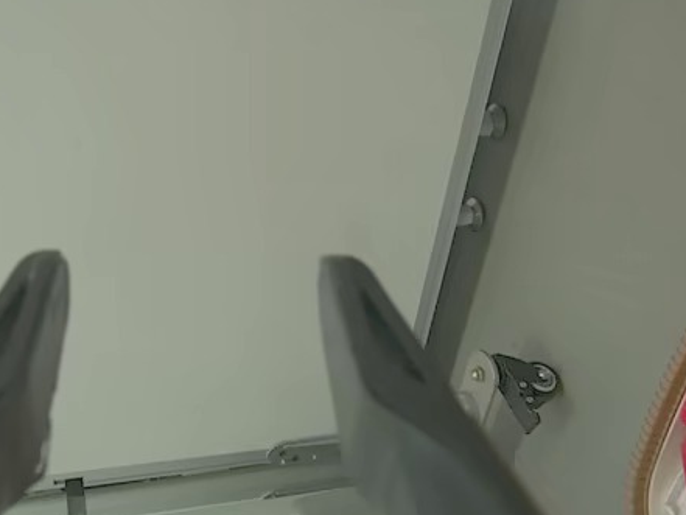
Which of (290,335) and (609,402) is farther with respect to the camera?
(290,335)

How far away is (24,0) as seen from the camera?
1.843ft

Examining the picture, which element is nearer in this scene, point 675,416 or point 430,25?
point 675,416

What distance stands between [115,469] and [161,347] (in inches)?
7.66

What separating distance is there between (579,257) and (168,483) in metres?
0.52

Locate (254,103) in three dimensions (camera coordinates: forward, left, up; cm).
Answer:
(68.6, 7.9, 13.9)

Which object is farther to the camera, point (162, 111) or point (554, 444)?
point (554, 444)

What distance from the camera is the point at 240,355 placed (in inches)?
33.82

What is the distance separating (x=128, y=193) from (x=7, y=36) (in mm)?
186

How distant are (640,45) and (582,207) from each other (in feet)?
0.51

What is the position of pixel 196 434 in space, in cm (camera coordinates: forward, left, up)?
(90.8, 17.3, -21.3)

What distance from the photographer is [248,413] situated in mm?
913

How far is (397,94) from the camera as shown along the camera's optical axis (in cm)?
73.2

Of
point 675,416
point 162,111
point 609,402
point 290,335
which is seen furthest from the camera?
point 290,335

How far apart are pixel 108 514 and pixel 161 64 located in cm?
52.0

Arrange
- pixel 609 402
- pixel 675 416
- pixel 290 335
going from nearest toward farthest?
pixel 675 416, pixel 609 402, pixel 290 335

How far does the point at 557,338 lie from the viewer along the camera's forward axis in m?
0.81

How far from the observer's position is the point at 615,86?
2.288 feet

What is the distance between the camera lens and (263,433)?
94.4cm

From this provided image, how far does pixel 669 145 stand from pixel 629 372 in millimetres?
200

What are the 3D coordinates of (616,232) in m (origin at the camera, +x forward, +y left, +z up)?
(0.720, -0.229, 0.023)

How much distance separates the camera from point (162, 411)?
0.87 metres

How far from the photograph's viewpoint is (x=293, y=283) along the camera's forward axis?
82.4 centimetres
